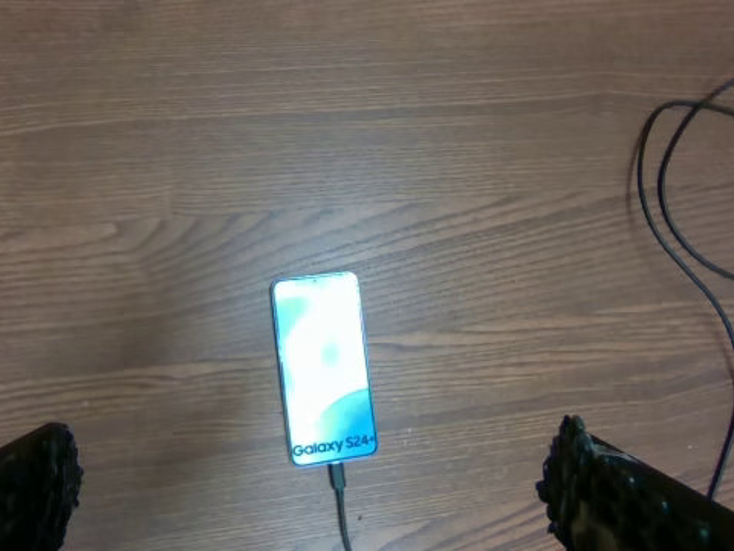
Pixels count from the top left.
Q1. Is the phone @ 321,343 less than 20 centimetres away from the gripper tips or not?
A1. No.

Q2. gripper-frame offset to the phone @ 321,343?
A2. Right: 0.1 centimetres, down: 16.8 centimetres, forward: 28.8 centimetres.

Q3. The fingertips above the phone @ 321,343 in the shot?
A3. No.

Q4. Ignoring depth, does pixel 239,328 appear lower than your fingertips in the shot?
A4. No.

